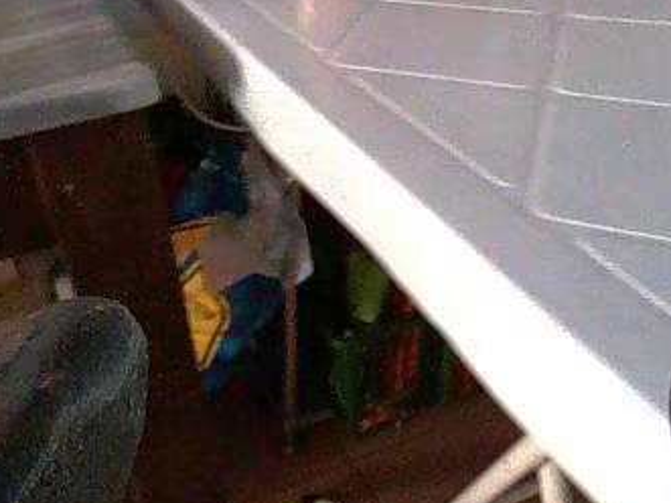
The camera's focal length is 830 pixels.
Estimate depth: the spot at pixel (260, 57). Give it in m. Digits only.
0.419

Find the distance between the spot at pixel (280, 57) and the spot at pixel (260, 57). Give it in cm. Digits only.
1.1

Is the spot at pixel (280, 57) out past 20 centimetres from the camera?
Yes

